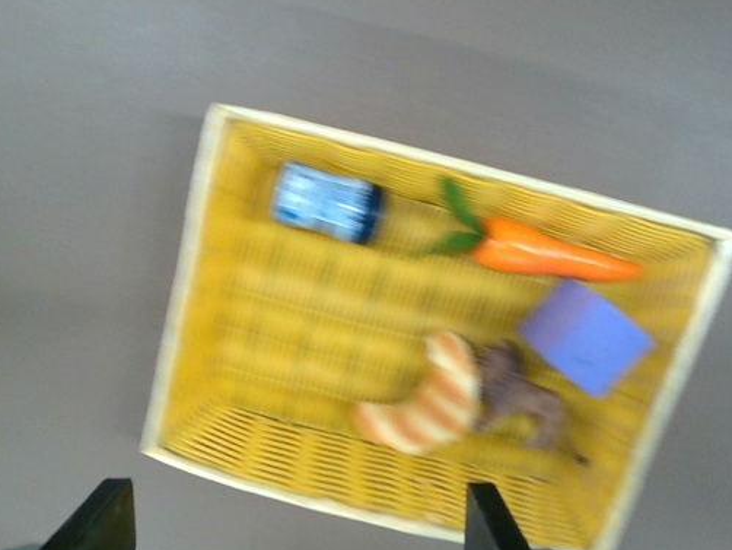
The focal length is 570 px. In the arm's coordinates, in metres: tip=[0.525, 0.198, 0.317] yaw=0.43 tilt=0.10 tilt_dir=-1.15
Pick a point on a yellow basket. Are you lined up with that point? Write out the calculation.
Yellow basket: pixel (181, 317)
Spot straight below the gripper: (326, 279)
Error right in the image ≈ -0.104 m
Error up in the image ≈ -0.013 m
Image right, in the arm's axes = (cos(yaw), sin(yaw)) = (cos(0.43), sin(0.43)) = (0.909, 0.417)
Image up, in the arm's axes = (-sin(yaw), cos(yaw)) = (-0.417, 0.909)
Move = error right × image right + error up × image up = -0.104 × (0.909, 0.417) + (-0.013) × (-0.417, 0.909) = (-0.089, -0.055) m
Goal = tip + move = (0.525, 0.198) + (-0.089, -0.055) = (0.436, 0.143) m
Distance to move = √((-0.089)² + (-0.055)²) = 0.105 m
Lined up (within 0.02 m)? 0.105 ≥ 0.02, so no
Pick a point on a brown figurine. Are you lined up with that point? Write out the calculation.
Brown figurine: pixel (522, 394)
Spot straight below the gripper: (326, 279)
Error right in the image ≈ 0.161 m
Error up in the image ≈ -0.095 m
Image right, in the arm's axes = (cos(yaw), sin(yaw)) = (cos(0.43), sin(0.43)) = (0.909, 0.417)
Image up, in the arm's axes = (-sin(yaw), cos(yaw)) = (-0.417, 0.909)
Move = error right × image right + error up × image up = 0.161 × (0.909, 0.417) + (-0.095) × (-0.417, 0.909) = (0.186, -0.019) m
Goal = tip + move = (0.525, 0.198) + (0.186, -0.019) = (0.711, 0.179) m
Distance to move = √(0.186² + (-0.019)²) = 0.187 m
Lined up (within 0.02 m)? 0.187 ≥ 0.02, so no
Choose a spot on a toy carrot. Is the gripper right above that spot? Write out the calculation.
Toy carrot: pixel (537, 247)
Spot straight below the gripper: (326, 279)
Error right in the image ≈ 0.164 m
Error up in the image ≈ 0.029 m
Image right, in the arm's axes = (cos(yaw), sin(yaw)) = (cos(0.43), sin(0.43)) = (0.909, 0.417)
Image up, in the arm's axes = (-sin(yaw), cos(yaw)) = (-0.417, 0.909)
Move = error right × image right + error up × image up = 0.164 × (0.909, 0.417) + 0.029 × (-0.417, 0.909) = (0.137, 0.095) m
Goal = tip + move = (0.525, 0.198) + (0.137, 0.095) = (0.662, 0.293) m
Distance to move = √(0.137² + 0.095²) = 0.167 m
Lined up (within 0.02 m)? 0.167 ≥ 0.02, so no
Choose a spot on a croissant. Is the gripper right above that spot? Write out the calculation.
Croissant: pixel (426, 397)
Spot straight below the gripper: (326, 279)
Error right in the image ≈ 0.082 m
Error up in the image ≈ -0.096 m
Image right, in the arm's axes = (cos(yaw), sin(yaw)) = (cos(0.43), sin(0.43)) = (0.909, 0.417)
Image up, in the arm's axes = (-sin(yaw), cos(yaw)) = (-0.417, 0.909)
Move = error right × image right + error up × image up = 0.082 × (0.909, 0.417) + (-0.096) × (-0.417, 0.909) = (0.115, -0.053) m
Goal = tip + move = (0.525, 0.198) + (0.115, -0.053) = (0.640, 0.145) m
Distance to move = √(0.115² + (-0.053)²) = 0.127 m
Lined up (within 0.02 m)? 0.127 ≥ 0.02, so no
